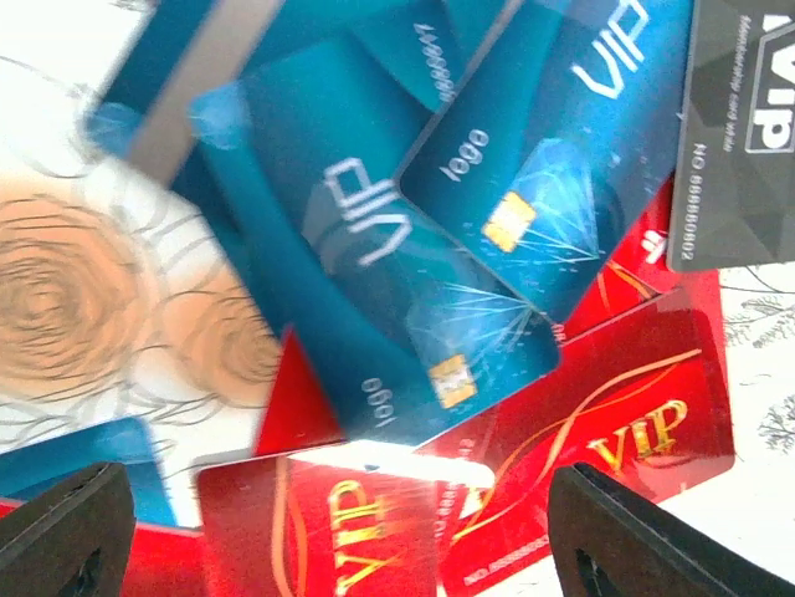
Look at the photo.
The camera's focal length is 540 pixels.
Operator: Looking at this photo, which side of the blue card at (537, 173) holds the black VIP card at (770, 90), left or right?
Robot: Right.
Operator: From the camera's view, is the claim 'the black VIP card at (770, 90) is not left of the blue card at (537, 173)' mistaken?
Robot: No.
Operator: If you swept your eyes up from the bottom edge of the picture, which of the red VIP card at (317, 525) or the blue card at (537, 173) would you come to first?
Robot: The red VIP card.
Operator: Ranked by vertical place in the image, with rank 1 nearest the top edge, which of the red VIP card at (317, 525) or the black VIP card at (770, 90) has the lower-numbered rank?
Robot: The black VIP card.
